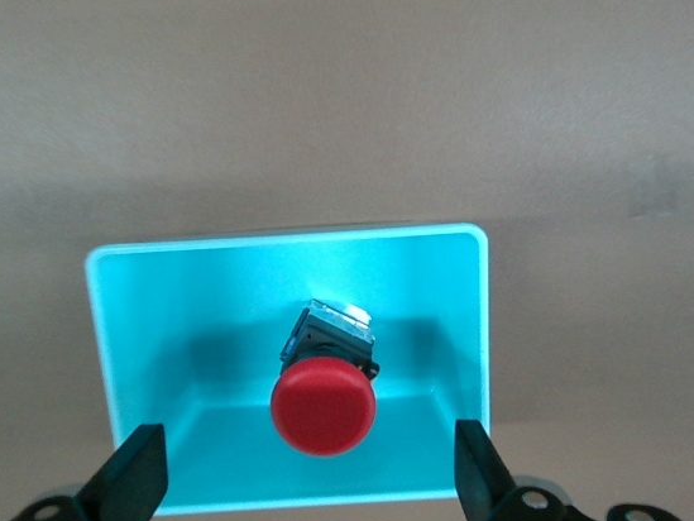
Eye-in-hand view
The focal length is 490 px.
distance pixel column 445, row 278 to pixel column 30, row 237 (cm):
20.2
the red button range from camera (cm):
17.3
